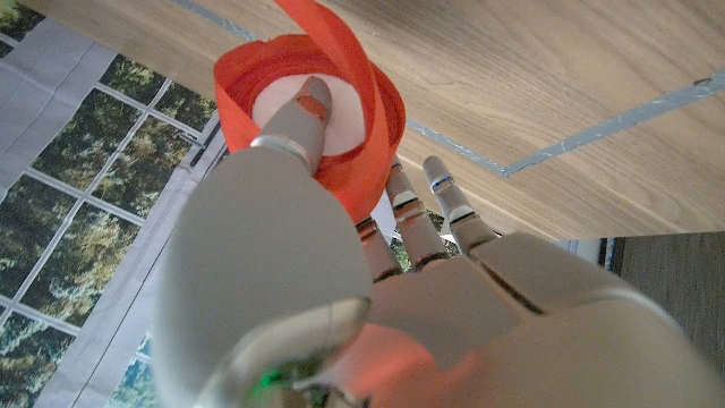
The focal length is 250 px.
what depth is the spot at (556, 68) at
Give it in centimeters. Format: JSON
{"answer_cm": 21.1}

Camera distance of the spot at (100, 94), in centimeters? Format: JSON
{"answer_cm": 53.4}

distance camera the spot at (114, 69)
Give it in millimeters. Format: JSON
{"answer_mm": 548}

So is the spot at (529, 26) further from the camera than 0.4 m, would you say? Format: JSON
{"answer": false}

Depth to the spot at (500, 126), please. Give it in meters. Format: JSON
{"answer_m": 0.292}

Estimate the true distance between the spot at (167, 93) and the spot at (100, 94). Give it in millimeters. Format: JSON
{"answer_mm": 125}

